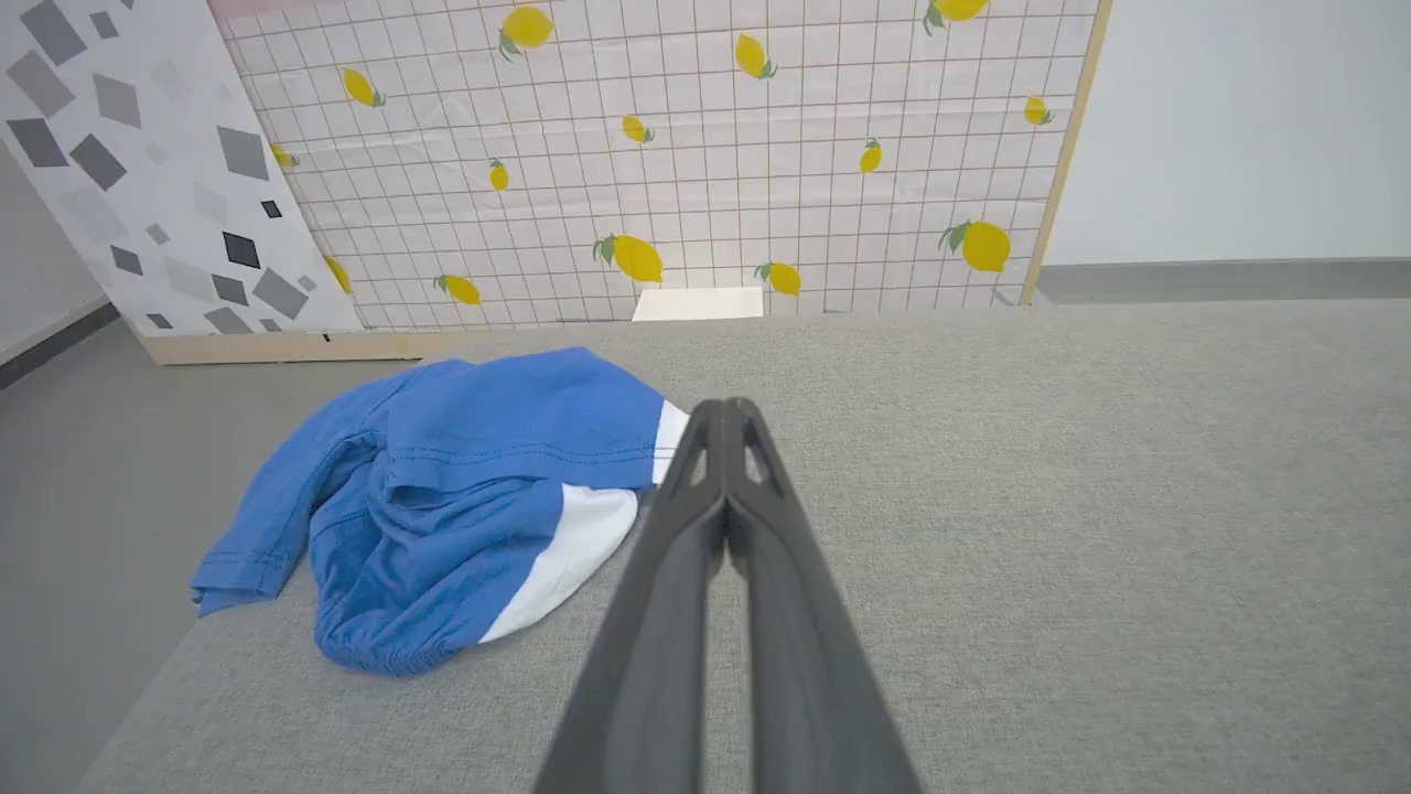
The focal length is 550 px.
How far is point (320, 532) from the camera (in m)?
0.27
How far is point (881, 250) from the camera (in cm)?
92.0
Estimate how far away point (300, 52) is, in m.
0.79
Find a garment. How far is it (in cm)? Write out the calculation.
Position in the image: (463, 497)
Endpoints: (341, 665), (536, 354)
Apparent size = √((536 − 341)² + (665 − 354)²) = 367 px
True size ≈ 17.4 cm
Depth = focal length × true size ÷ apparent size = 550 × 17.4 ÷ 367 = 26.1 cm
